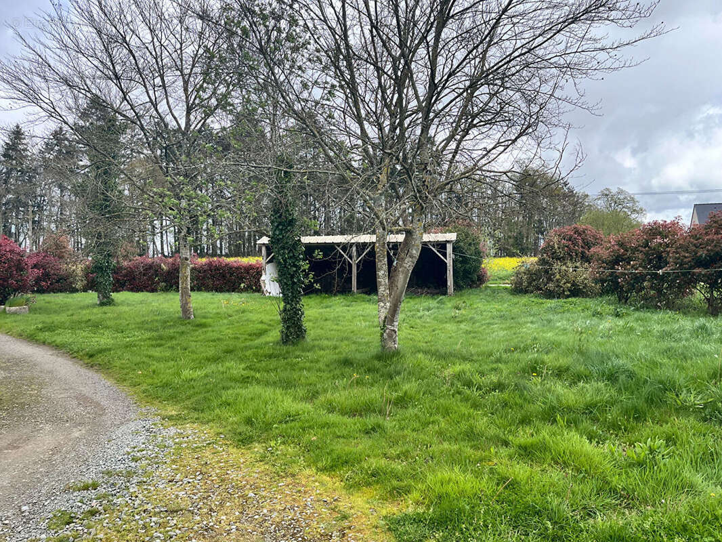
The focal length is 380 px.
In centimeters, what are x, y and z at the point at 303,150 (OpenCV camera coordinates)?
(-108, -226, 711)

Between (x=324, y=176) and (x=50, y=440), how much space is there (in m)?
5.59

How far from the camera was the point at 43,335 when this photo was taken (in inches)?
382

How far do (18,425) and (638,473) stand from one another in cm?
644

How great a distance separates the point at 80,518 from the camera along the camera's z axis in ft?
9.03

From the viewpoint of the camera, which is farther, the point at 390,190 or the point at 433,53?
the point at 390,190

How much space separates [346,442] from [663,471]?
8.33ft

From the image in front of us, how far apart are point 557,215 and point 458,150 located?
6.62 feet

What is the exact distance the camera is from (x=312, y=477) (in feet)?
10.6

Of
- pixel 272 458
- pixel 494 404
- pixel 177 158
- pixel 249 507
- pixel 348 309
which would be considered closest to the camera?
pixel 249 507

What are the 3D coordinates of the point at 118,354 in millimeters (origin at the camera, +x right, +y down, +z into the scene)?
(-4852, 1672, 7609)

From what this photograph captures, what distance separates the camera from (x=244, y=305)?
13195 mm

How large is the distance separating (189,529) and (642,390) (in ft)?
14.5

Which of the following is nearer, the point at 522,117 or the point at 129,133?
the point at 522,117

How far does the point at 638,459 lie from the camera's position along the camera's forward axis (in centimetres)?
292

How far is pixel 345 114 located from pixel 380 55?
42.6 inches

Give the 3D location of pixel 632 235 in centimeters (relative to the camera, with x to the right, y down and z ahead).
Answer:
(820, -107, 1148)

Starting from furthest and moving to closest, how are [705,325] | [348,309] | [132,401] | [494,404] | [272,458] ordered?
[348,309]
[705,325]
[132,401]
[494,404]
[272,458]

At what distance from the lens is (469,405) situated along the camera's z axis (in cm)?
438

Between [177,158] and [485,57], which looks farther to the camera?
[177,158]

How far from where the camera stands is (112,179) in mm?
11617

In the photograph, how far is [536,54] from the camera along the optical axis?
5.72 m

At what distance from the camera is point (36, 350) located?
8523 millimetres
